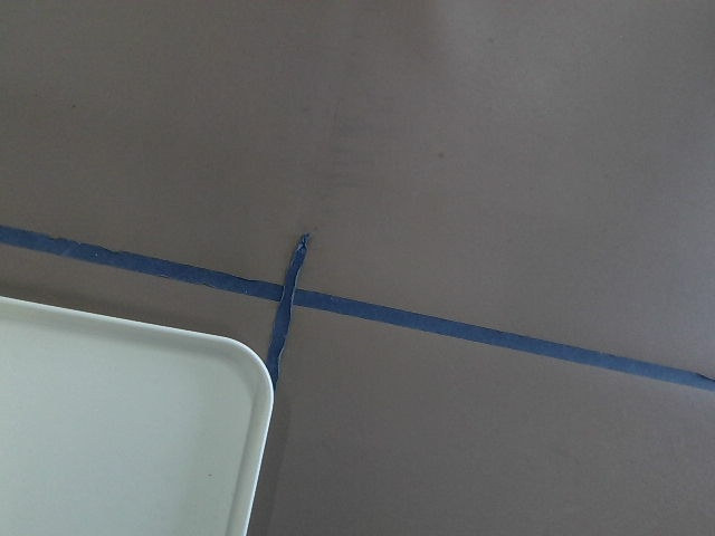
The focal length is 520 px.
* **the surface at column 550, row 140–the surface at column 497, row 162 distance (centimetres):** 4.4
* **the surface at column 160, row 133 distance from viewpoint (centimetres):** 30.8
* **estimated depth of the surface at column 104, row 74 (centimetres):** 30.6
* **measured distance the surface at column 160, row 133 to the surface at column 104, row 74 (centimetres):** 4.8
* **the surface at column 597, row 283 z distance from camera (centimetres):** 35.2
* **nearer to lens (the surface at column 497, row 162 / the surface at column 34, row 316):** surface at column 34, row 316
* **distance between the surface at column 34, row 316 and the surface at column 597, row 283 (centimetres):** 34.5
